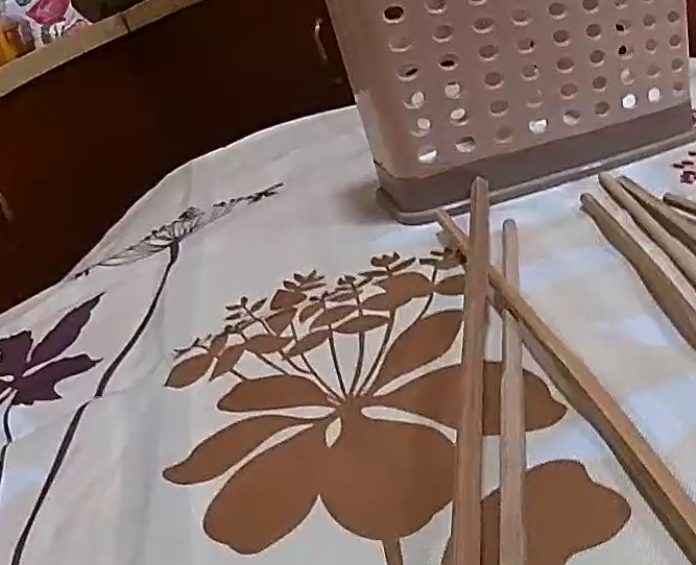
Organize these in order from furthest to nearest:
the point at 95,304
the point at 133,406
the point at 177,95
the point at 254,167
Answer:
the point at 177,95, the point at 254,167, the point at 95,304, the point at 133,406

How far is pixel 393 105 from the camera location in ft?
0.949

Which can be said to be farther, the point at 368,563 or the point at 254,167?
the point at 254,167

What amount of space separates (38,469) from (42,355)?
0.113 meters

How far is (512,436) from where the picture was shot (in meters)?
0.171

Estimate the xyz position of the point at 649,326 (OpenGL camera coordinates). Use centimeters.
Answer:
(10.1, -1.2, -19.8)

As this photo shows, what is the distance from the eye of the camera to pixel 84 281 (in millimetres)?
405

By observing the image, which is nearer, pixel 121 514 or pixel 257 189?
pixel 121 514

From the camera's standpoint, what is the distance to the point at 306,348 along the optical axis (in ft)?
0.815

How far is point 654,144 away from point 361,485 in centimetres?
25.7

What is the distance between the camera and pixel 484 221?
27.8 cm

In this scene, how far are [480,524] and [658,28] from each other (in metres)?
0.279

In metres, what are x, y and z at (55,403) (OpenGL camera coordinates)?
(-0.141, -0.050, -0.281)

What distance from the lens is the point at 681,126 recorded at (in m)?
0.325

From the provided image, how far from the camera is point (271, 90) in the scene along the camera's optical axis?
92.9cm

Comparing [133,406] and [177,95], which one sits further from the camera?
[177,95]

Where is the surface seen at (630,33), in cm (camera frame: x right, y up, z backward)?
(13.5, 13.5, -28.9)

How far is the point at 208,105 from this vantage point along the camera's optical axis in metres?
0.985

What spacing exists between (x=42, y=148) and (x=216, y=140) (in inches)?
11.74

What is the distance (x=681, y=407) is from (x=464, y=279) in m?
0.111

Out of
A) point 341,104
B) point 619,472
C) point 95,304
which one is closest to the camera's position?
point 619,472

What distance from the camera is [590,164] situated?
314mm
